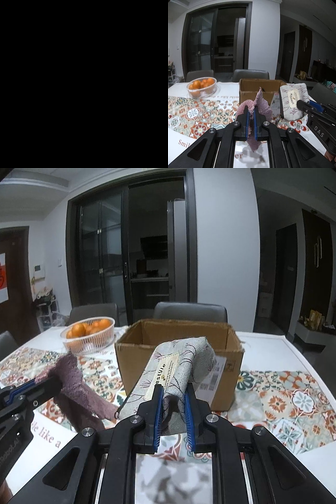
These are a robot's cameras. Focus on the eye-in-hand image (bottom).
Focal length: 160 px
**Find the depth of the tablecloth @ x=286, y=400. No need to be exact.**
That's 29 centimeters.

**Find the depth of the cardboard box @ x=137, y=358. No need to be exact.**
That's 28 centimeters.

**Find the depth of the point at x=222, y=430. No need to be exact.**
That's 6 centimeters.

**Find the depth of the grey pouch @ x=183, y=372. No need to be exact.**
That's 11 centimeters.

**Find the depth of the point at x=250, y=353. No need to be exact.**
That's 51 centimeters.

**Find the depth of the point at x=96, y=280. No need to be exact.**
That's 171 centimeters.

